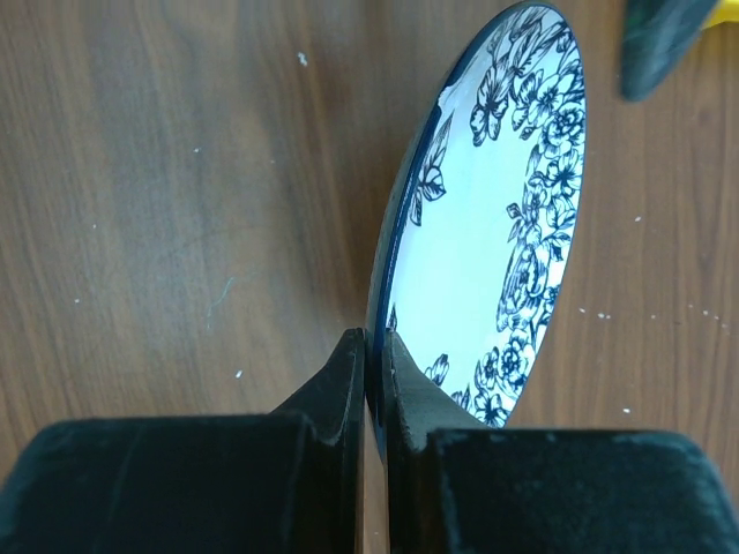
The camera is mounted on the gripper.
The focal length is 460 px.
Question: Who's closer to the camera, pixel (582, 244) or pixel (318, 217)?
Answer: pixel (318, 217)

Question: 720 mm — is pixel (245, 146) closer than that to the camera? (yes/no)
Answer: yes

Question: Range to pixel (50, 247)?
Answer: 275 mm

